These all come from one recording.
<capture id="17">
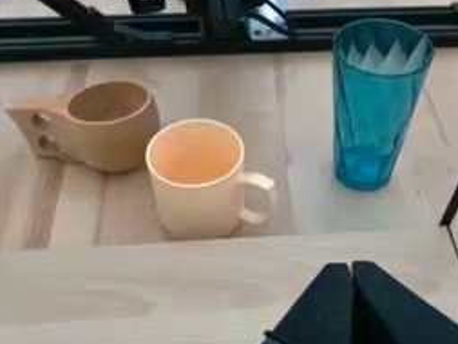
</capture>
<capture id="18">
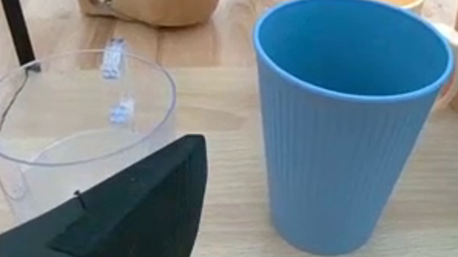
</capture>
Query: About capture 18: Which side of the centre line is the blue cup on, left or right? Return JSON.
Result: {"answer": "right"}
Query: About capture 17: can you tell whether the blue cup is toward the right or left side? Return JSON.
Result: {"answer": "right"}
